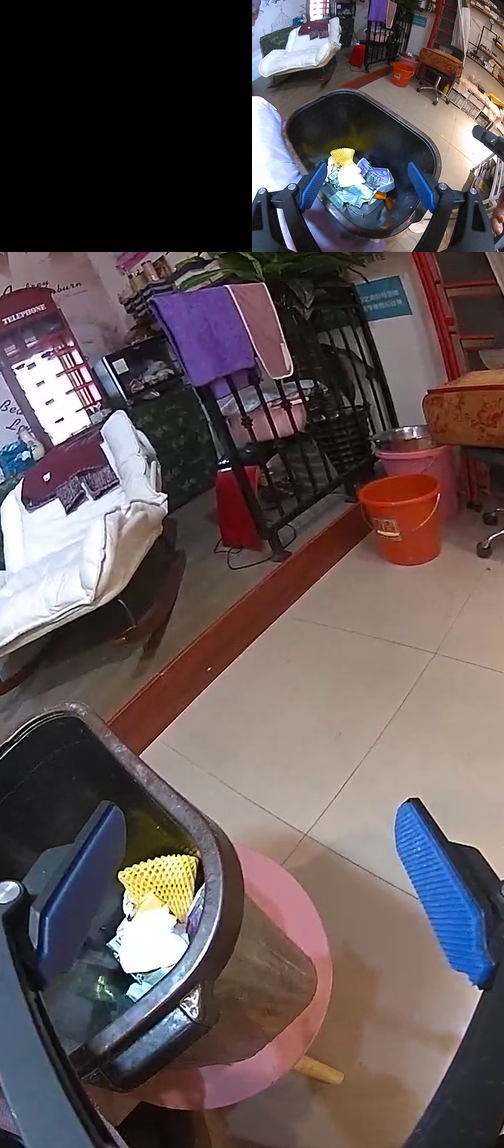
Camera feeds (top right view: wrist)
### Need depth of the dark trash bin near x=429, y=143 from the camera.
21.2 cm

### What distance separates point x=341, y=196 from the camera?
31.4 cm

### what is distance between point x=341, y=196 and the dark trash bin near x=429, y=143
30.2 cm

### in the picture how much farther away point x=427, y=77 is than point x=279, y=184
158.8 cm

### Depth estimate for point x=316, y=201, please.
11.3 cm

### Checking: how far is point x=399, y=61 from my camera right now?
159.7 cm

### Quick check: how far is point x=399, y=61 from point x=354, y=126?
164.4 cm

